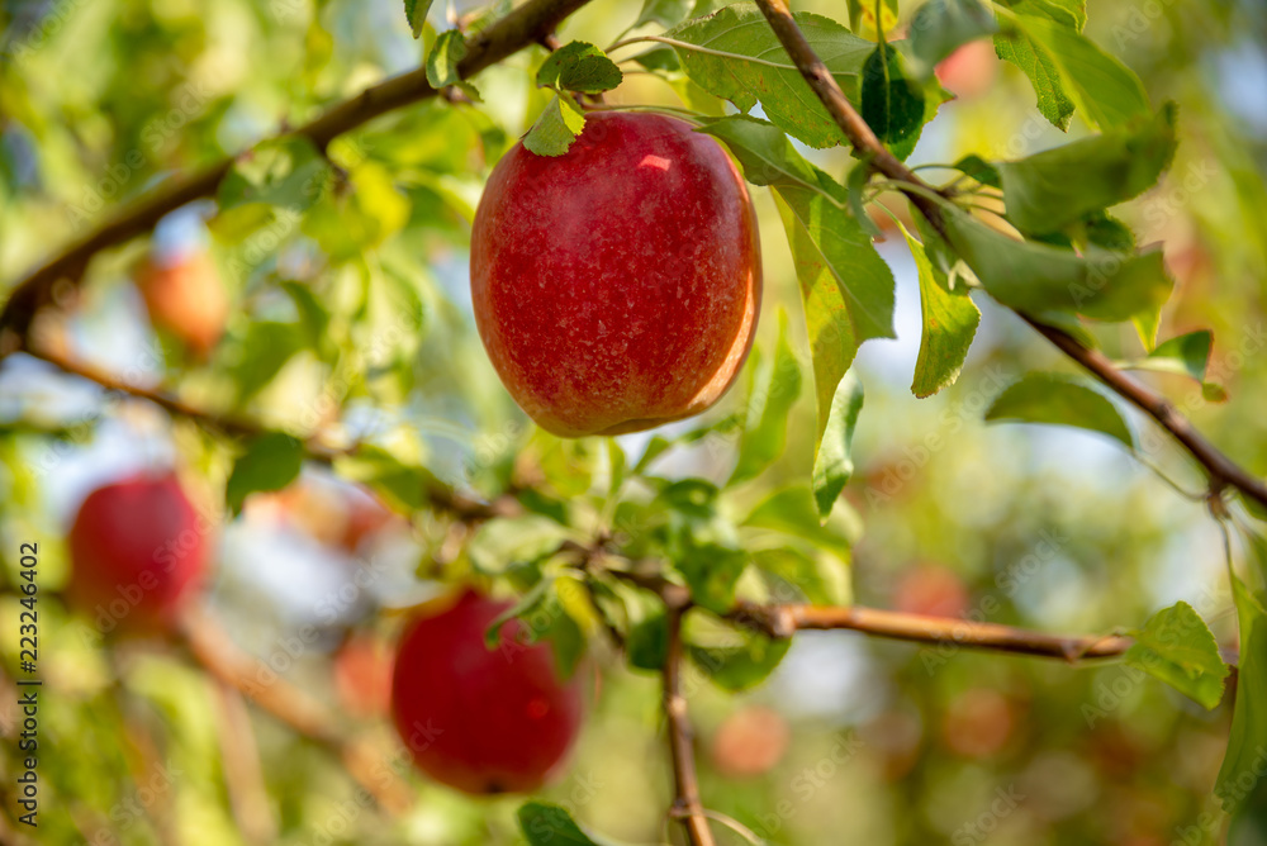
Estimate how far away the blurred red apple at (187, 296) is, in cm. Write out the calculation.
Edges: (200, 250), (200, 356)
Real span ~ 4.6 cm
Span in the image = 356 - 250 = 106 px
Focal length ~ 2980 px
Distance = focal length * real span / span in the image = 2980 * 4.6 / 106 = 129.3 cm
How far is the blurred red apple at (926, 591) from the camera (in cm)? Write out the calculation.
Edges: (894, 593), (967, 593)
Real span ~ 4.8 cm
Span in the image = 967 - 894 = 73 px
Distance = focal length * real span / span in the image = 2980 * 4.8 / 73 = 195.9 cm
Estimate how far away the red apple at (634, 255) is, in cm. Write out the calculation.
Edges: (615, 112), (615, 436)
Real span ~ 9.3 cm
Span in the image = 436 - 112 = 324 px
Distance = focal length * real span / span in the image = 2980 * 9.3 / 324 = 85.5 cm
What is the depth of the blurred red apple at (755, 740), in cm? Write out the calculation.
Edges: (713, 740), (789, 740)
Real span ~ 5.5 cm
Span in the image = 789 - 713 = 76 px
Distance = focal length * real span / span in the image = 2980 * 5.5 / 76 = 215.7 cm
